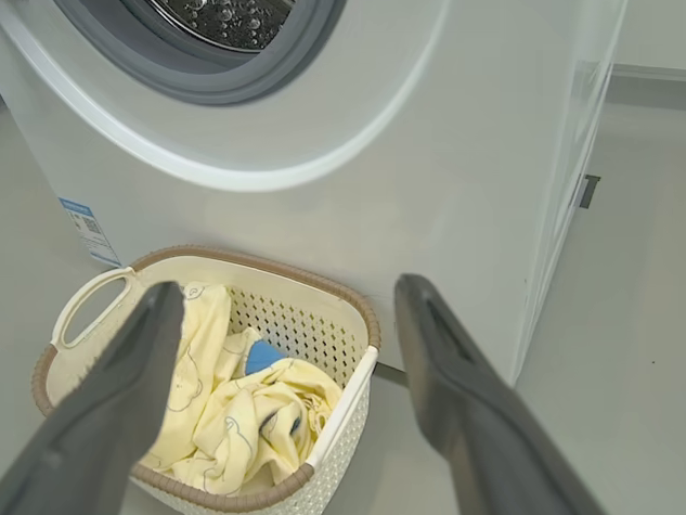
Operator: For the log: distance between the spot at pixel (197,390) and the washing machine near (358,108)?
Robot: It comes to 309 mm.
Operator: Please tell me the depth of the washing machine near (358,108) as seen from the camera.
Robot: Close to 385 mm.
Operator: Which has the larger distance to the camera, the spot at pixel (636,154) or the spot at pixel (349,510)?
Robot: The spot at pixel (636,154) is the more distant one.
